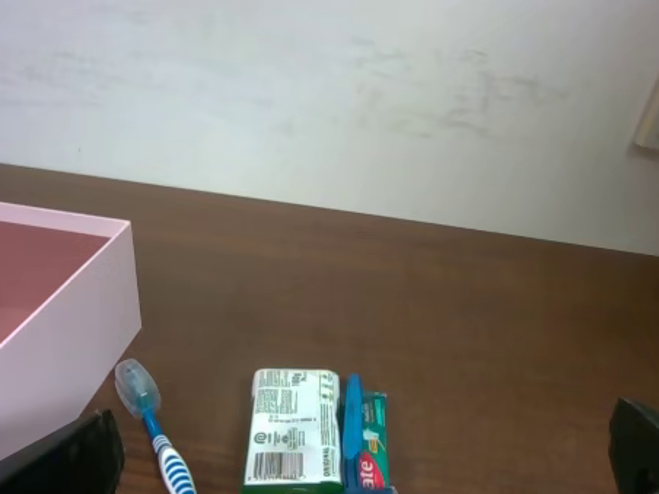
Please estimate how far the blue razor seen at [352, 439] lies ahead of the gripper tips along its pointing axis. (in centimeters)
13.0 centimeters
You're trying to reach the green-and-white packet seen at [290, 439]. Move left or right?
Left
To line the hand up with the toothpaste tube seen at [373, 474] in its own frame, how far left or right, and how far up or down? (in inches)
Right: 0.5 inches, down: 5.4 inches
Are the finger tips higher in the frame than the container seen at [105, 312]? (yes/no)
No
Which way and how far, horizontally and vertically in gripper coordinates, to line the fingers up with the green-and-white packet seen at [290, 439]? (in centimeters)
Left: 3.2 centimeters, down: 12.6 centimeters
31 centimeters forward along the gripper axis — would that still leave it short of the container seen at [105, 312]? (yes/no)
No
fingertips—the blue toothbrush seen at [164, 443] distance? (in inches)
8.3 inches
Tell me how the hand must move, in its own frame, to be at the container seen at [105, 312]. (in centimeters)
Left: 15.7 centimeters, down: 8.5 centimeters, forward: 19.0 centimeters
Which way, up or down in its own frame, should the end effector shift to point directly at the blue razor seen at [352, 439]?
Down
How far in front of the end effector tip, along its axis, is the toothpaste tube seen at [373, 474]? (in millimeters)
111 millimeters
